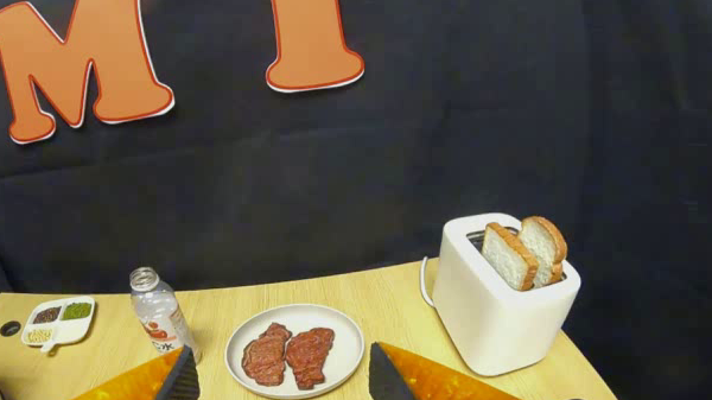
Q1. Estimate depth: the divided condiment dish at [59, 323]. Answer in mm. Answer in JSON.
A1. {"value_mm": 522}

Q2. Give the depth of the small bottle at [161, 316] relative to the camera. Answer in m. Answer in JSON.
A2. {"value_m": 0.418}

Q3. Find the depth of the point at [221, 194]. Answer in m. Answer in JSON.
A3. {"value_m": 0.649}

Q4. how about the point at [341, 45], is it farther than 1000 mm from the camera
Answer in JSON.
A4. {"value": false}

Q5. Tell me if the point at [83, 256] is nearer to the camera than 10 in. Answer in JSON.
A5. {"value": false}

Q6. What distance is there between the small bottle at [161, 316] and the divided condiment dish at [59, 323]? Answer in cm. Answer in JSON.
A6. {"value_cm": 33.5}

